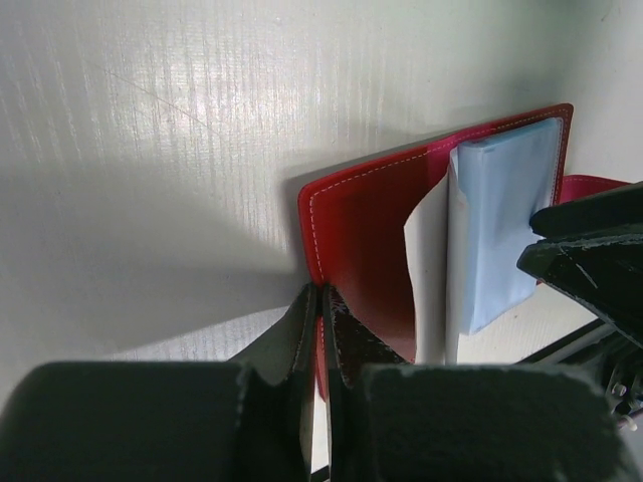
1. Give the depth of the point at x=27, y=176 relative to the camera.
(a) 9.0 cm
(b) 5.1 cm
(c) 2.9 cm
(a)
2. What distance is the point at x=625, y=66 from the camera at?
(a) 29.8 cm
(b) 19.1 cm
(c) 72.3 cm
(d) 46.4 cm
(b)
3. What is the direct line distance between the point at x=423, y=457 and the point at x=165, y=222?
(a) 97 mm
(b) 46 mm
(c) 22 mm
(a)
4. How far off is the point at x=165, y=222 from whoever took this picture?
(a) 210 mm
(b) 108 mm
(b)
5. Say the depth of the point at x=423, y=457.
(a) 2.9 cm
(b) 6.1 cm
(a)
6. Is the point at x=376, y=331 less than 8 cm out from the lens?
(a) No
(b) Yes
(a)
